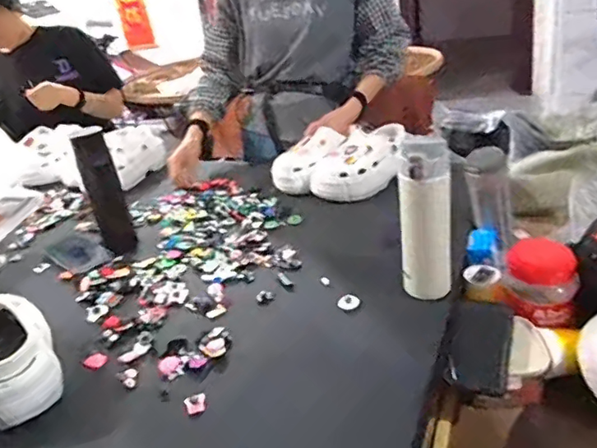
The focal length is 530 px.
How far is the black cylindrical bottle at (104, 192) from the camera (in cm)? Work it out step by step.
Opposite edges: (83, 129), (125, 255)
Actual span ≈ 24.4 cm
Apparent span = √((125 − 83)² + (255 − 129)²) = 133 px
Depth = focal length × actual span / apparent span = 530 × 24.4 / 133 = 97.2 cm
